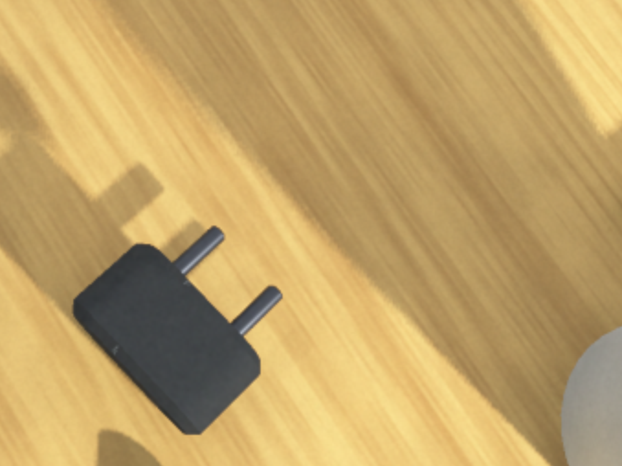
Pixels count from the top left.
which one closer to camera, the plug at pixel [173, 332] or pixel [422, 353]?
The plug at pixel [173, 332].
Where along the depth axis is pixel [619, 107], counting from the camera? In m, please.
0.22 metres.
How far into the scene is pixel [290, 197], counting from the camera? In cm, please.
19 centimetres.
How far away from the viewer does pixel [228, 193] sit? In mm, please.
189 millimetres.
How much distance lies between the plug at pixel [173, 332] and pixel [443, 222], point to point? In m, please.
0.08 metres.
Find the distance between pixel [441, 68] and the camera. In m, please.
0.21 metres.
